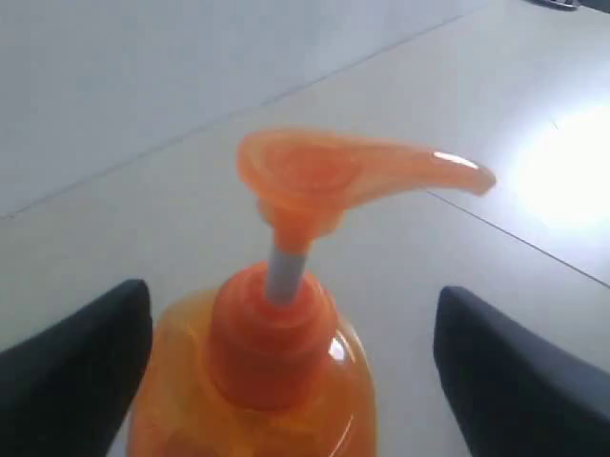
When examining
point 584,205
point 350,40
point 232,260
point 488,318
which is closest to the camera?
point 488,318

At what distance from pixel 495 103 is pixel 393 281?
0.50 meters

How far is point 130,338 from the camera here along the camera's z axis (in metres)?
0.10

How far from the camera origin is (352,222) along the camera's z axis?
0.53m

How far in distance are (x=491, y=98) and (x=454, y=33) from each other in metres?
0.32

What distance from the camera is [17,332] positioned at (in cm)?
37.7

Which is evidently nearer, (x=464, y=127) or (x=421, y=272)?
(x=421, y=272)

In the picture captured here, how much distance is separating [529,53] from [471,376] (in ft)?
3.65

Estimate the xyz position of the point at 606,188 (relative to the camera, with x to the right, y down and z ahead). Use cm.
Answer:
(42.2, -2.7, 65.8)

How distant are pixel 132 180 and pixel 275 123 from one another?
0.23m

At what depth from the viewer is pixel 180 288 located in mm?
430

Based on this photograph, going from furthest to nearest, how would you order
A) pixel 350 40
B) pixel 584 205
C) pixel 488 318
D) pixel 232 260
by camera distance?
pixel 350 40, pixel 584 205, pixel 232 260, pixel 488 318

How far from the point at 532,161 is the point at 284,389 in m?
0.67

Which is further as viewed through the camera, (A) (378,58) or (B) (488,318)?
(A) (378,58)

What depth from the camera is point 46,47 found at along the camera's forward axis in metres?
0.43

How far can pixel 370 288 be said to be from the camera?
459 mm

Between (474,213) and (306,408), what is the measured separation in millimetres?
497

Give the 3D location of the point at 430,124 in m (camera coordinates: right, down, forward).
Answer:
(0.199, -0.130, 0.736)

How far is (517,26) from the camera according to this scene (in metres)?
1.19

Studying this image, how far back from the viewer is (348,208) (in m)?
0.54

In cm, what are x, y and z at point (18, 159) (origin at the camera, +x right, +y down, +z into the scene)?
(-27.7, -4.7, 46.2)

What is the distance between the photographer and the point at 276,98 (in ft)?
2.42
